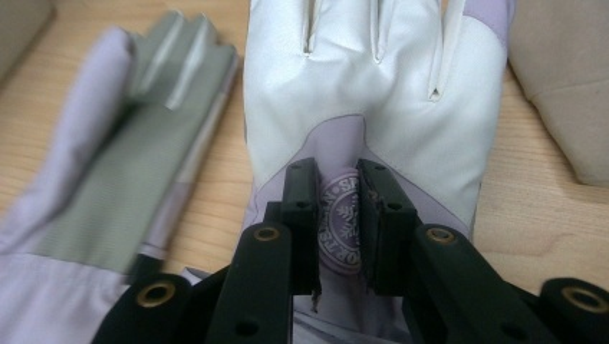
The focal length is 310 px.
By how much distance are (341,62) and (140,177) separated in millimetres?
125

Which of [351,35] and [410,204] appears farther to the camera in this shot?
[351,35]

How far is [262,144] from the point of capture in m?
0.141

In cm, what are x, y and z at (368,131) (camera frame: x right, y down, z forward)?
(2.7, -1.7, 12.9)

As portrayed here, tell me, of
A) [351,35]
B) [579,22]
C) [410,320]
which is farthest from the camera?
[579,22]

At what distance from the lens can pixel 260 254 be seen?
63 mm

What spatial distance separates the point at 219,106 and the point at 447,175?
140 mm

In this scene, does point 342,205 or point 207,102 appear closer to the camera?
point 342,205

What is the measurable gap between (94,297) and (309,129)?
13.3cm

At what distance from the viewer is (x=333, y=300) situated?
8.9 centimetres

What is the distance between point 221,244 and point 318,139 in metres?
0.094

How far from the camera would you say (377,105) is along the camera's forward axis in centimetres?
13.2

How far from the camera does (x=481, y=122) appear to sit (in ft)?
0.424

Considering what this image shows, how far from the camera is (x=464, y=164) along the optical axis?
0.130 m

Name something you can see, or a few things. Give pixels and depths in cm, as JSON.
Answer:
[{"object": "white-backed glove", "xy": [374, 86], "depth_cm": 13.8}]

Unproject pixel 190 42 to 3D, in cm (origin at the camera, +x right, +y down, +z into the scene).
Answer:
(-8.0, -9.2, 21.9)

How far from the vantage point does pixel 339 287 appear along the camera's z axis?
0.089 meters

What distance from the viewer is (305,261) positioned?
7.7cm
